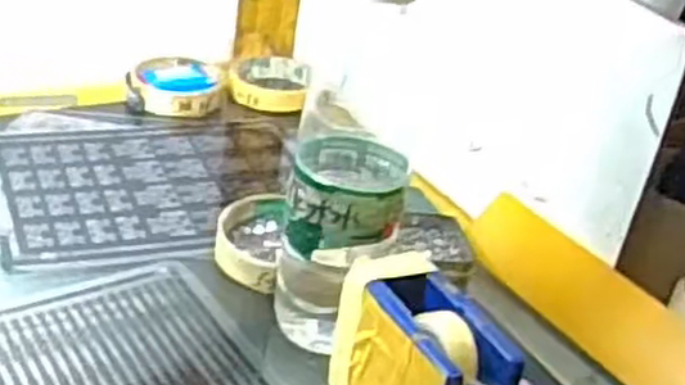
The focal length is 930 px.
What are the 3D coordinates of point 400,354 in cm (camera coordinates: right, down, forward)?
(2.7, 7.8, 44.8)

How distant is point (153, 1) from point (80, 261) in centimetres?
38.4

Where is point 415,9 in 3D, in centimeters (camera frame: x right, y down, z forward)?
(5.6, -14.1, 73.6)

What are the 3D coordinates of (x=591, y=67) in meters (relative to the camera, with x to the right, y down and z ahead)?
(0.157, -0.079, 0.613)

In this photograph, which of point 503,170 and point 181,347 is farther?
point 503,170

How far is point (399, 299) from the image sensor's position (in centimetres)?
46.1

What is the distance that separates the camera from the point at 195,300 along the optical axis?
57.1 cm

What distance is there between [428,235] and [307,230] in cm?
18.6

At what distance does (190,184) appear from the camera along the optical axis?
27.58 inches

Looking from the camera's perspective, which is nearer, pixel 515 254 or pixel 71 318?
pixel 71 318

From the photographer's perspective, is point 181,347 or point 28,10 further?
point 28,10

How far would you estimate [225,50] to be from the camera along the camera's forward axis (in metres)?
0.919

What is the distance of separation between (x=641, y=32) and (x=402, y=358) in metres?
0.251

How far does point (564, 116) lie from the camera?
2.099 ft

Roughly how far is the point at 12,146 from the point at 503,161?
14.73 inches

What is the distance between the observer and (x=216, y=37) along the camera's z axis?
91.5 cm

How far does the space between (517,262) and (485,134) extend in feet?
0.345

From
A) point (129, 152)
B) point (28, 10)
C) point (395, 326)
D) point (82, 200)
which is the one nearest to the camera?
point (395, 326)

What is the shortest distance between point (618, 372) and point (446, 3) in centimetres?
29.5

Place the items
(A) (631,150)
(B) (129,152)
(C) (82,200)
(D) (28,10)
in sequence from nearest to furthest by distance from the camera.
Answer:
1. (A) (631,150)
2. (C) (82,200)
3. (B) (129,152)
4. (D) (28,10)

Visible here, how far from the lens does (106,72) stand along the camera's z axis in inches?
36.09

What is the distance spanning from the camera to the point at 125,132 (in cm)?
76.7

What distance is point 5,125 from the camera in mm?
739
